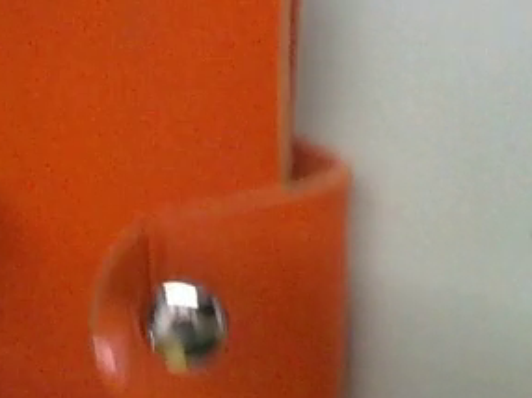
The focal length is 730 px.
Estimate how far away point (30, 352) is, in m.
0.094
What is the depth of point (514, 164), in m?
0.084
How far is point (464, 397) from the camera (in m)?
0.091
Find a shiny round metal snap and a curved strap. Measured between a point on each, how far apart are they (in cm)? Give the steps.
Shiny round metal snap: at (185, 322), depth: about 8.4 cm
Curved strap: at (279, 372), depth: about 8.4 cm
Gap across the image: about 1.2 cm
Depth gap = 8.4 - 8.4 = 0.0 cm
Straight-line distance = sqrt(gap across the image^2 + depth gap^2) = sqrt(1.2^2 + 0.0^2) = 1.2 cm
